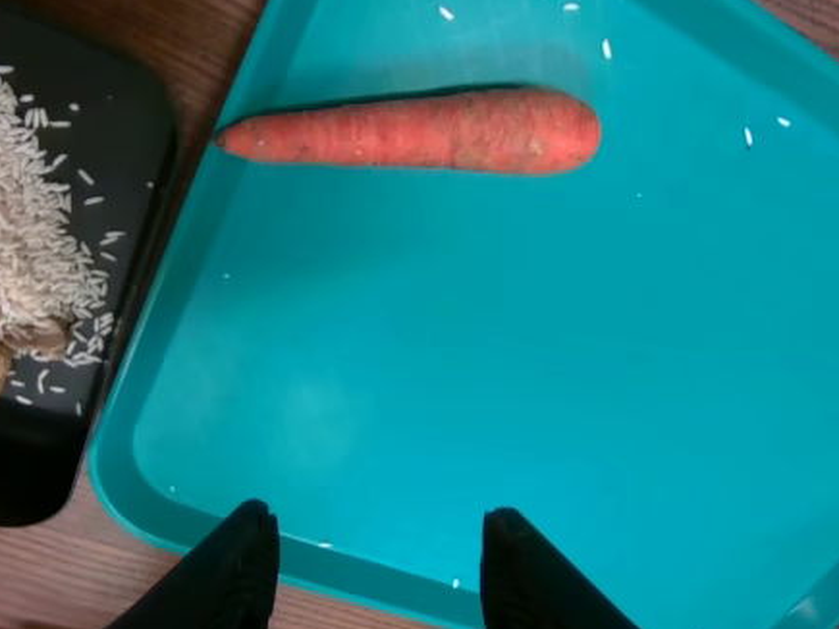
Is the gripper going to be short of the teal tray at (x=656, y=346) even after moving 5 inches in the direction it points?
A. Yes B. No
Answer:
A
Tell me the sideways offset of the teal tray at (x=656, y=346) relative to the end effector.
A. 5 inches right B. 5 inches left
Answer:
A
3 inches forward along the gripper axis — would that still leave it short of the carrot at (x=506, y=132)?
A. No B. Yes
Answer:
B
The carrot at (x=506, y=132), relative to the gripper: left side or right side?
A. right B. left
Answer:
A
In this wrist-cam shot, should you move up or down to point straight at the carrot at (x=506, y=132)?
A. up B. down
Answer:
A
